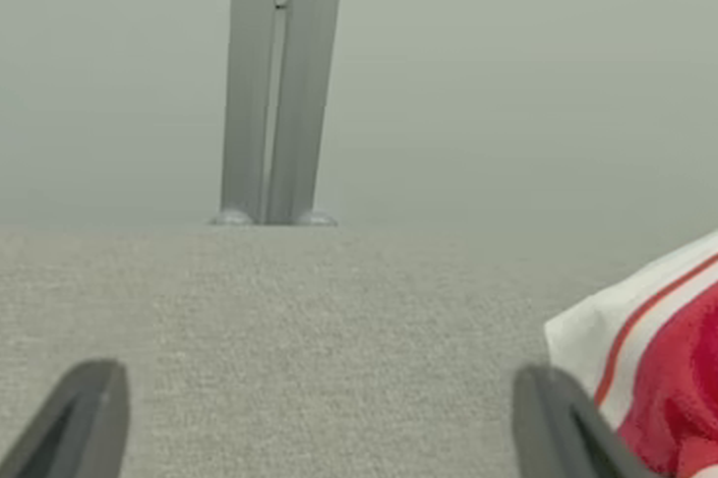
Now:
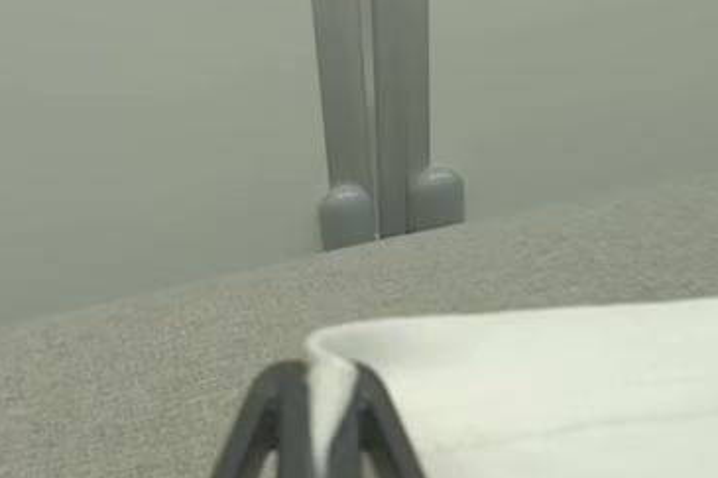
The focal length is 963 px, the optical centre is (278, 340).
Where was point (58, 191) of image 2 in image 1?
out of view
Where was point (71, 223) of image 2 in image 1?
out of view
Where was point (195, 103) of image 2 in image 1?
[113, 109]
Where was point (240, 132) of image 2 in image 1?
[149, 145]
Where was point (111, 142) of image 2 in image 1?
[32, 128]
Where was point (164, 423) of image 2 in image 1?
out of view
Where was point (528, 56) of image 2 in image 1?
[410, 132]
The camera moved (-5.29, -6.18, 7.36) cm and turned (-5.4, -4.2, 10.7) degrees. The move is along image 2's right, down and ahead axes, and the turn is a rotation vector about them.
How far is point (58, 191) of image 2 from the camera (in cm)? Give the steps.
Same point in image 1: out of view, so can't triangulate
Estimated depth ≈ 65.4 cm
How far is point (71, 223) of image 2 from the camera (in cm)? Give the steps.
Same point in image 1: out of view, so can't triangulate
Estimated depth ≈ 67.0 cm
